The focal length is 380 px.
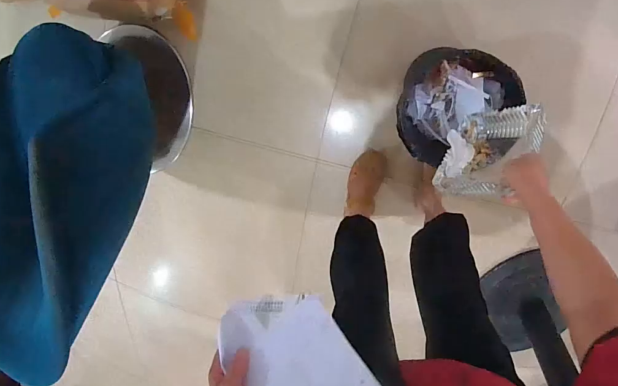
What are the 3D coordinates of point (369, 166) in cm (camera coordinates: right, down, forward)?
(16.6, -7.3, 102.3)

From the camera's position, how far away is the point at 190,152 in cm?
119.9

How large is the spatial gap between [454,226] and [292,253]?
1.918ft

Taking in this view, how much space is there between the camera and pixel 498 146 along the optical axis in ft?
2.061

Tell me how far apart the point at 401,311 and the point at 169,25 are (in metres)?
0.939

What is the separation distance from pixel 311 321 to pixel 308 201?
0.757 metres

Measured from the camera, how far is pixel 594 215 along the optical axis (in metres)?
1.005

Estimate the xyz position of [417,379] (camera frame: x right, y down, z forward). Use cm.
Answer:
(13.0, 25.5, 44.9)

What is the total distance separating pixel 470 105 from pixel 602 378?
2.133 feet

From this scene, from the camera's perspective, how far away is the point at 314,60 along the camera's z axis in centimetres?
96.0

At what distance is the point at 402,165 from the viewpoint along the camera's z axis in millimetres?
1047

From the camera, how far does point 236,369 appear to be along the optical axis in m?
0.423

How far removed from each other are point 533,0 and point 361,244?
773mm

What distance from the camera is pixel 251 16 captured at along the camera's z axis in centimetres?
93.5

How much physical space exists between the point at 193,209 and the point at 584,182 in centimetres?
132.0

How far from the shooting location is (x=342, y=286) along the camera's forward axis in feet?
2.573

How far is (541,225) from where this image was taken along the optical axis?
1.313 feet

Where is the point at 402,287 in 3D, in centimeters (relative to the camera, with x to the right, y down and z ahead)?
(19.9, 21.4, 80.4)
